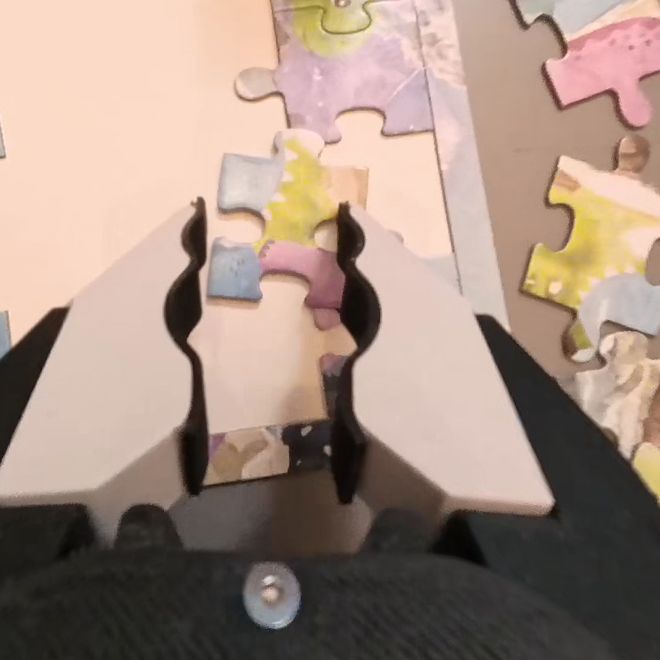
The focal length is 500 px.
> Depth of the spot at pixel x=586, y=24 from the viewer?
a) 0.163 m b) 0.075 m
a) 0.163 m
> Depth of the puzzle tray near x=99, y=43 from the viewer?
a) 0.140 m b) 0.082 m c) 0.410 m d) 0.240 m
a) 0.140 m
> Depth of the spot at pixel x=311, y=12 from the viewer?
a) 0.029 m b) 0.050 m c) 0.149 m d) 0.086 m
c) 0.149 m
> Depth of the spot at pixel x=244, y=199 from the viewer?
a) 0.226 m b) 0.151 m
b) 0.151 m
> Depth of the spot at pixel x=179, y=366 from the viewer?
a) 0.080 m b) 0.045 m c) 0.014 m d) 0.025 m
a) 0.080 m
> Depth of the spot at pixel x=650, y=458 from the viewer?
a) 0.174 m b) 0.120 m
a) 0.174 m
